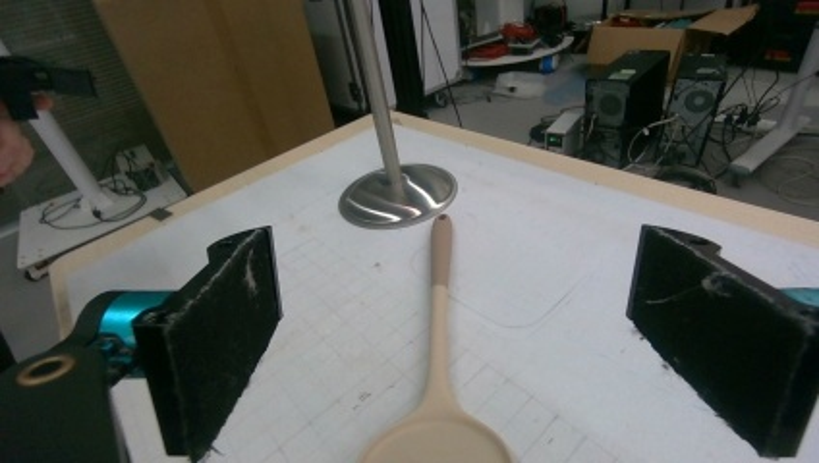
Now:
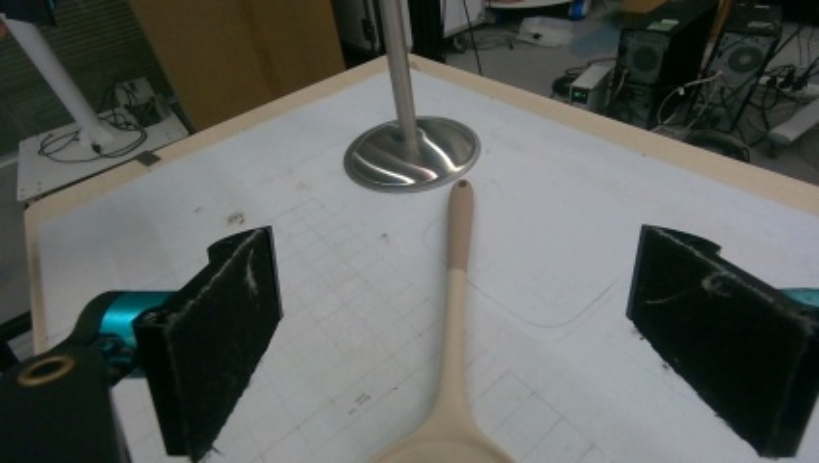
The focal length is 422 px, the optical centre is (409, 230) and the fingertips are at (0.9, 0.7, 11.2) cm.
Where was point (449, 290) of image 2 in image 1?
[433, 303]
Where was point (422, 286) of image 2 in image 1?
[410, 303]
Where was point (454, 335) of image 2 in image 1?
[438, 339]
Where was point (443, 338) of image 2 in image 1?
[430, 343]
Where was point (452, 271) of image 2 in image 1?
[435, 287]
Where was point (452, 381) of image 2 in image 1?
[439, 375]
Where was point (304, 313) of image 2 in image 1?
[310, 332]
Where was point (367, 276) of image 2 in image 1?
[364, 299]
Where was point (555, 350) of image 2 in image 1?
[524, 345]
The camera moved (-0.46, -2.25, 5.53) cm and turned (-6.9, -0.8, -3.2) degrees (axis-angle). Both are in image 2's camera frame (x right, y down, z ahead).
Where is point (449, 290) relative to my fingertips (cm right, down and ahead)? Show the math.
Same point in image 1: (433, 303)
Lens distortion: small
Without the rotation = (433, 303) rotated by (6.9, 0.8, 3.2) degrees = (436, 253)
Disparity in y = 253 - 290 = -37 px
Pixels from centre = 253 - 230 = 23 px
Depth = (focal length · move down - pixels from centre · move ahead) / disparity = (422 · (-2.25) - 23 · 5.53) / (-37) = (-949.5 - 127.19) / (-37) = -1076.69 / (-37) = 29.1 cm
Right of the camera = (x - centre x) · depth / focal length = (449 - 409) · 29.1 / 422 = 2.8 cm
Down from the camera = (y - centre y) · depth / focal length = (290 - 230) · 29.1 / 422 = 4.1 cm
Offset = (right, down, depth) - fingertips = (2.8, 4.1, 29.1) - (0.9, 0.7, 11.2) = (1.9, 3.4, 17.9) cm
Would the fingertips close on that exact spot? no
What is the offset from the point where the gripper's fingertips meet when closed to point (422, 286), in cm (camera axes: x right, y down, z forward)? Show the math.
Same point in image 1: (410, 303)
Lens distortion: small
Without the rotation = (410, 303) rotated by (6.9, 0.8, 3.2) degrees = (413, 252)
Disparity in y = 252 - 286 = -34 px
Pixels from centre = 252 - 230 = 22 px
Depth = (focal length · move down - pixels from centre · move ahead) / disparity = (422 · (-2.25) - 22 · 5.53) / (-34) = (-949.5 - 121.66) / (-34) = -1071.16 / (-34) = 31.5 cm
Right of the camera = (x - centre x) · depth / focal length = (422 - 409) · 31.5 / 422 = 1.0 cm
Down from the camera = (y - centre y) · depth / focal length = (286 - 230) · 31.5 / 422 = 4.2 cm
Offset = (right, down, depth) - fingertips = (1.0, 4.2, 31.5) - (0.9, 0.7, 11.2) = (0.1, 3.5, 20.3) cm
Would the fingertips close on that exact spot? no
